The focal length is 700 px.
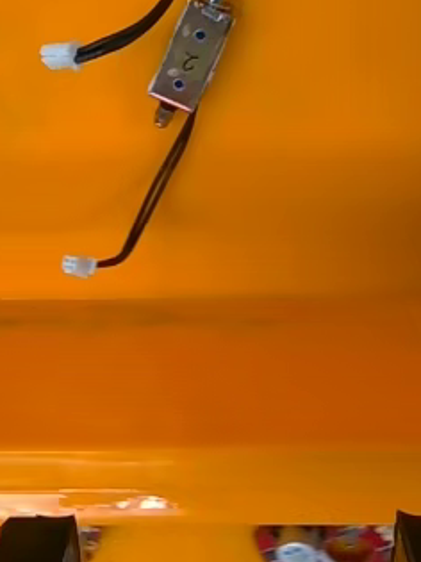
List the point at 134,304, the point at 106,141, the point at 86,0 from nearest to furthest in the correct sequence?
the point at 86,0 → the point at 106,141 → the point at 134,304

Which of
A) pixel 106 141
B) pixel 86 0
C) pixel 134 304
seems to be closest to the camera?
pixel 86 0

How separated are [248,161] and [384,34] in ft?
0.18

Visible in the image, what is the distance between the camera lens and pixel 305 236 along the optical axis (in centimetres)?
23.2

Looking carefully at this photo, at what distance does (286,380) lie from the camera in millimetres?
215

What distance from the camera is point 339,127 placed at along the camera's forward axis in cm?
21.1

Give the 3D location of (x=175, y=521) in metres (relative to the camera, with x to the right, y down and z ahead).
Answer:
(-0.010, 0.068, 0.209)

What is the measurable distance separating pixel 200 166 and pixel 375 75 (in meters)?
0.06

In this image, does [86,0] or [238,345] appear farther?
[238,345]

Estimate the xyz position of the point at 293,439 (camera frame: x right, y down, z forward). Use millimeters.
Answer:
(23, 43, 195)

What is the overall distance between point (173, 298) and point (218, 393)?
0.05 metres

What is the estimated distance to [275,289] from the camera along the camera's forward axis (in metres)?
0.24

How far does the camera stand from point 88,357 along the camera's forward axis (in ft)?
0.75

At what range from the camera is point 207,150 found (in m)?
0.22

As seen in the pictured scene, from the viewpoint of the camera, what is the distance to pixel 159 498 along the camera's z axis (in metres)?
0.20

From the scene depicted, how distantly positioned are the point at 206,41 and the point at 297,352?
0.10 meters

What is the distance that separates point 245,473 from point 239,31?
4.92 inches

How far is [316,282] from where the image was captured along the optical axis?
241 mm

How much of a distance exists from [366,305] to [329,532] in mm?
108

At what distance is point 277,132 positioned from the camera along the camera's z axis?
0.21 m

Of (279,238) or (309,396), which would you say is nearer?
(309,396)

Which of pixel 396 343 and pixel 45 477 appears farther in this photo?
pixel 396 343

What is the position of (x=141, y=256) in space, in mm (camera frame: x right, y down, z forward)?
(-23, -9, 239)
